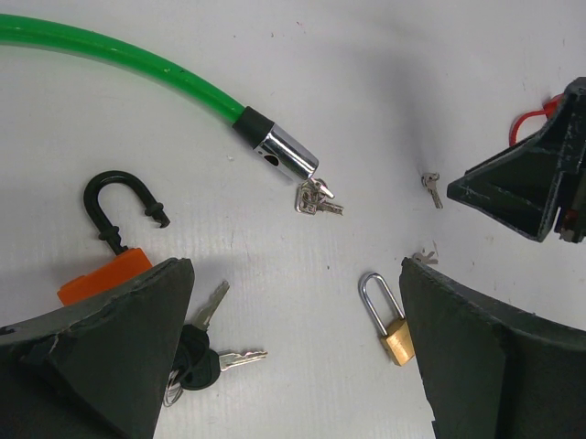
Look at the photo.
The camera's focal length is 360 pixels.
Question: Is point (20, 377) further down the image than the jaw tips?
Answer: Yes.

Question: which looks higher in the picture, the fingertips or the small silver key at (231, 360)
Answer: The fingertips are higher in the picture.

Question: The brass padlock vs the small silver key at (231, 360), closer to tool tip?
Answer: It's the small silver key that's closer.

